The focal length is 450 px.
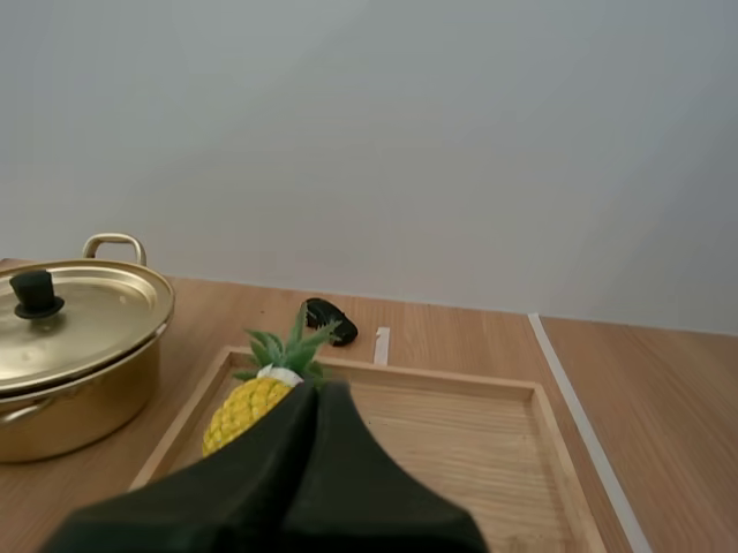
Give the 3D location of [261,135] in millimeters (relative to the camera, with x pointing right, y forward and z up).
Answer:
(-109, 438, 143)

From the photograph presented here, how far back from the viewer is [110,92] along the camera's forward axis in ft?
1.41

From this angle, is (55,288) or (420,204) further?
(420,204)

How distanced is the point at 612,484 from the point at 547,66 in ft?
1.11

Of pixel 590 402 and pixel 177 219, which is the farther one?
pixel 177 219

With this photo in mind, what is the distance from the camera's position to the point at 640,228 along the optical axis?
0.45m

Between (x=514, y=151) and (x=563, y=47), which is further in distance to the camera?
(x=514, y=151)

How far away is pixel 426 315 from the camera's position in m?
0.48

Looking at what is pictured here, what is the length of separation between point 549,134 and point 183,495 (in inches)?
17.18

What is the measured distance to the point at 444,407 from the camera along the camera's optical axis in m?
0.35

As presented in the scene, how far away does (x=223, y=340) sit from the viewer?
417 mm

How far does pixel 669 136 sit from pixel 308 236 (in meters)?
0.36

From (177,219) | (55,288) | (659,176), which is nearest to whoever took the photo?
(55,288)

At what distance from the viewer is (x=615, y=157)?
41.8 cm

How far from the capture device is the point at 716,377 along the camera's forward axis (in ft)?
1.38

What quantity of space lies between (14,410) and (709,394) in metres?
0.52

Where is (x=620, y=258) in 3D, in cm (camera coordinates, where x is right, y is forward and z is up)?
(26.1, 46.5, 2.4)

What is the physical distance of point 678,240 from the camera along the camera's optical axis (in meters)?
0.45

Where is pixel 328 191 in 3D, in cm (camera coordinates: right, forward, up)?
(-4.5, 45.9, 9.2)

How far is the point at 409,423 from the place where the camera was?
328 mm

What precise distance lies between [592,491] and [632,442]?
2.67 inches

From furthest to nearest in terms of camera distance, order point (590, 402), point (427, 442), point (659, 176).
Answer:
point (659, 176) > point (590, 402) > point (427, 442)

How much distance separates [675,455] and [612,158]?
0.860 feet
